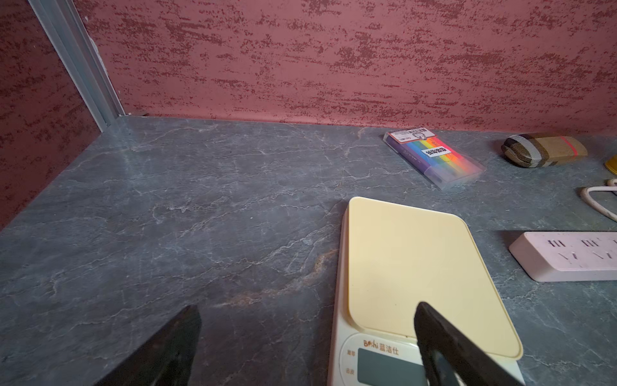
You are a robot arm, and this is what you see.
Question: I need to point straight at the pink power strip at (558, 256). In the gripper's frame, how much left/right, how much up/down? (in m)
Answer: right: 0.256 m, down: 0.067 m

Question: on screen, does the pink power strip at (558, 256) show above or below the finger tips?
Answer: above

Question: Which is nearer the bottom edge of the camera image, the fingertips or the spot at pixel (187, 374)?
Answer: the spot at pixel (187, 374)

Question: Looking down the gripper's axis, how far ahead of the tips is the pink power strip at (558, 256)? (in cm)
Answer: 10.6 cm

